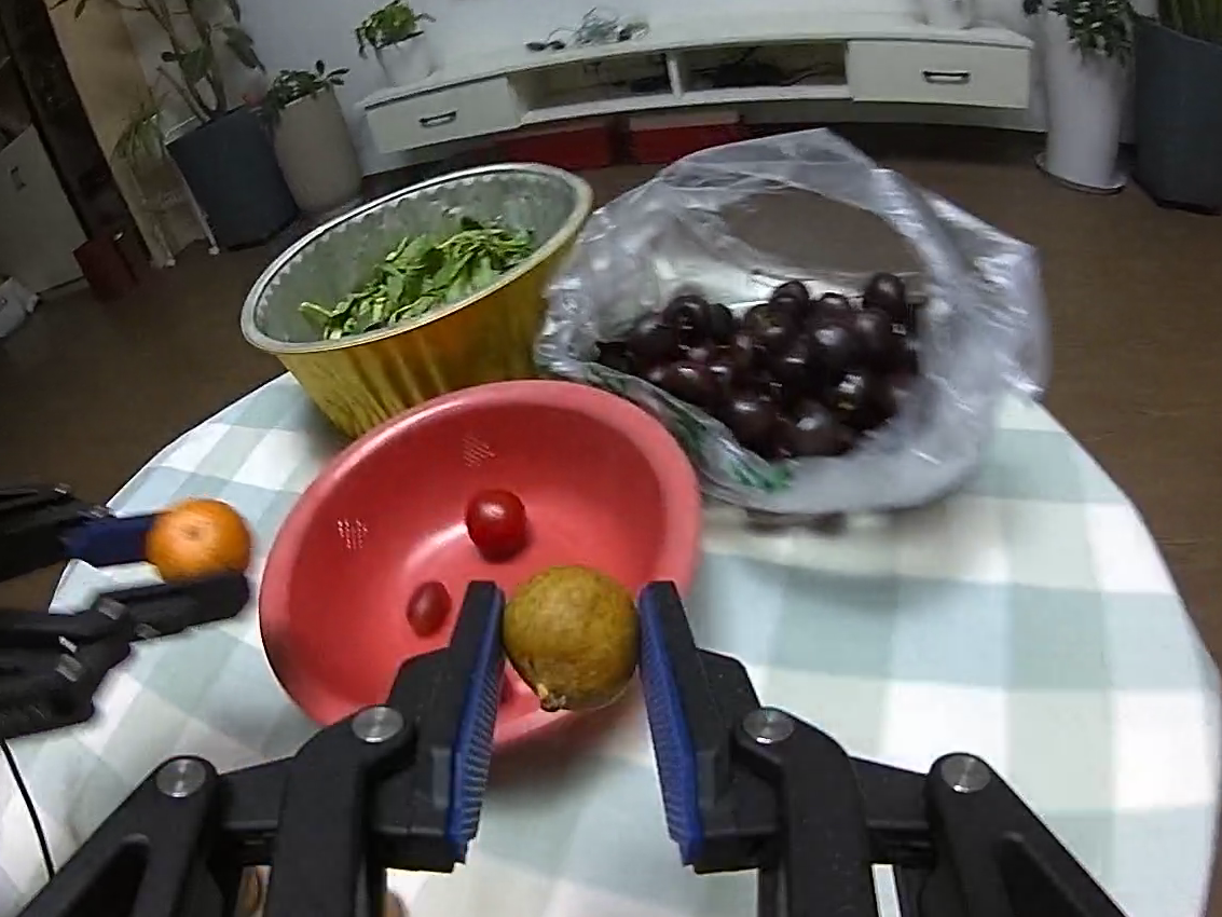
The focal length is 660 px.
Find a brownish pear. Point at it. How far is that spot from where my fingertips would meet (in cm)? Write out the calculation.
Where the fingertips would meet: at (573, 617), depth ≈ 12.9 cm
Brownish pear: at (571, 635), depth ≈ 10.6 cm
Forward = object depth - fingertip depth = 10.6 - 12.9 = -2.3 cm
Right of the fingertips ≈ -0.1 cm
Down from the fingertips ≈ -0.3 cm
Straight-line distance = √(forward² + right² + down²) = √((-2.3)² + (-0.1)² + (-0.3)²) = 2.3 cm
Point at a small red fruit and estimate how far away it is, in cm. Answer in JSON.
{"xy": [427, 605], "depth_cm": 29.7}
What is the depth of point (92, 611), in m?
0.148
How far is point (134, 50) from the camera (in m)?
2.136
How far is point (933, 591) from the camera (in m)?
0.254
